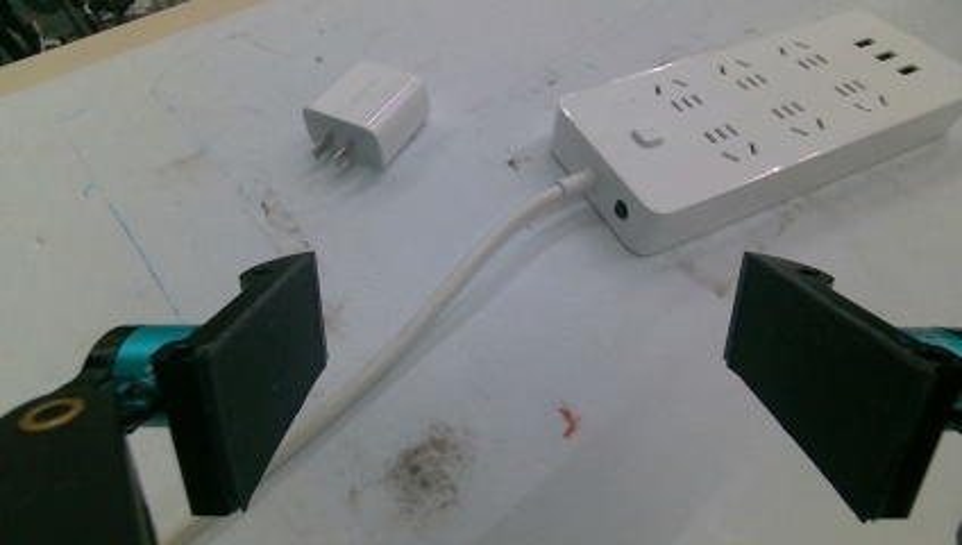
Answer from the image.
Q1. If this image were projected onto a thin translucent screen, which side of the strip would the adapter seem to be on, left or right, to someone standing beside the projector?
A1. left

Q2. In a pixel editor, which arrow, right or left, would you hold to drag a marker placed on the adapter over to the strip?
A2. right

